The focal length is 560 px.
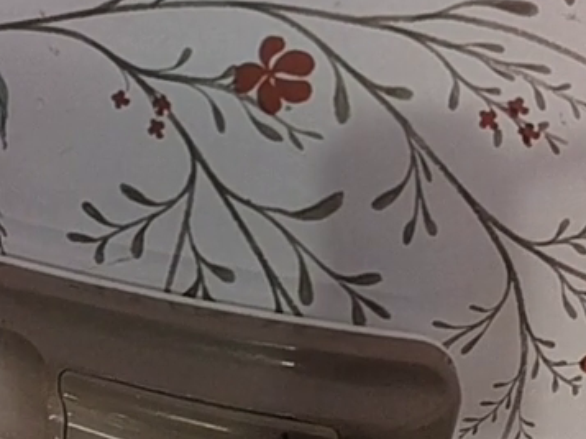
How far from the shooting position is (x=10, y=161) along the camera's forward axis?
0.122 m

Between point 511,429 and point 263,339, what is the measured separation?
0.061m

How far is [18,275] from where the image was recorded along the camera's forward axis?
11.3 centimetres

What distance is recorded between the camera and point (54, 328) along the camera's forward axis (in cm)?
10.4

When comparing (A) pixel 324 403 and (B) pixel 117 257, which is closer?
(A) pixel 324 403

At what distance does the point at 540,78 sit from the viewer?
9.8 cm

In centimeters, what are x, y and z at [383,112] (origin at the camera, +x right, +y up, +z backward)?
(1.7, 2.0, -10.5)

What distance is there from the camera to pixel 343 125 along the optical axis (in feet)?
0.351

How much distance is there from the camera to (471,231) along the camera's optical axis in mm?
107

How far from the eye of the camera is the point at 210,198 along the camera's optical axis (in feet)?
0.376

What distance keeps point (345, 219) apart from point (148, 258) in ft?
0.144

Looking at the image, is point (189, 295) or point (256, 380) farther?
point (189, 295)

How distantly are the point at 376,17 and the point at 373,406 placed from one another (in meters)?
0.072

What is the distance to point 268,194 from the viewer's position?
0.368 feet

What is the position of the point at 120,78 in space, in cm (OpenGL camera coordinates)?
(-3.7, 3.0, -11.3)

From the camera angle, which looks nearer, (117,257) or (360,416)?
(360,416)

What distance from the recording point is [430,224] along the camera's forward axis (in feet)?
0.354

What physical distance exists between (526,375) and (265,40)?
3.50 inches

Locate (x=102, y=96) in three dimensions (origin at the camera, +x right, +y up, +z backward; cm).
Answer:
(-4.1, 2.6, -11.4)

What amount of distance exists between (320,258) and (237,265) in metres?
0.018

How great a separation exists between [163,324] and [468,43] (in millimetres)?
79
